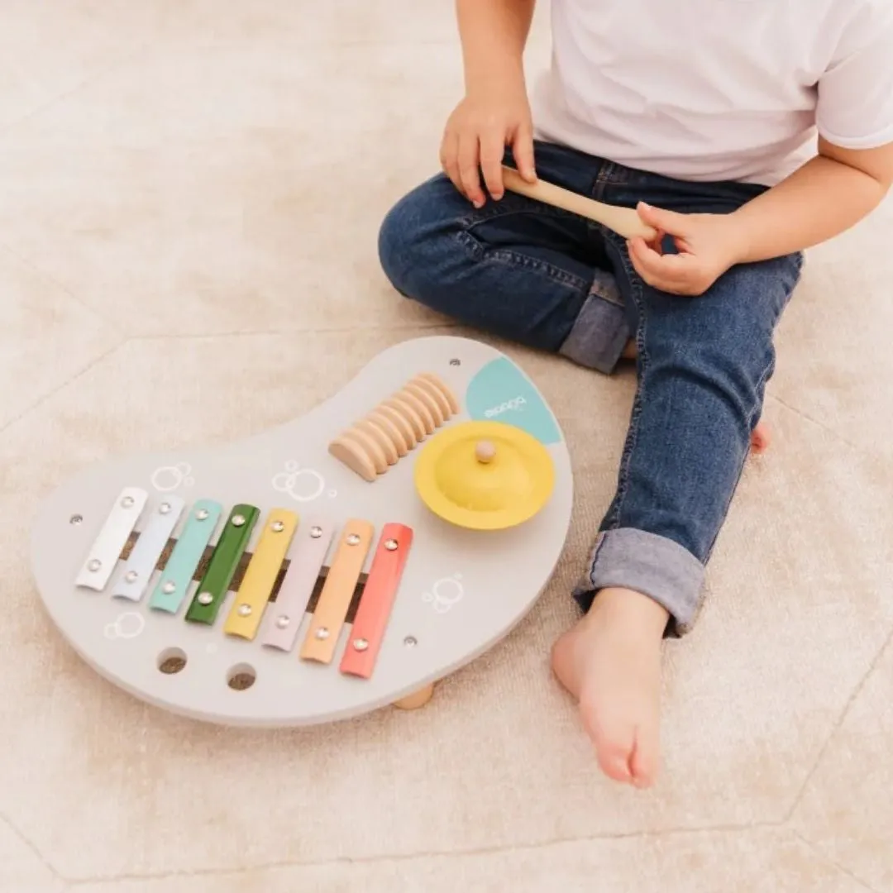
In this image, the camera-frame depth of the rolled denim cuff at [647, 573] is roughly 102.0 cm.
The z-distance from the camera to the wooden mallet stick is 115.7 cm.
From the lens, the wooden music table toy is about 103.8 cm away.
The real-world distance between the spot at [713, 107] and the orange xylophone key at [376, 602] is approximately 42.8 cm.
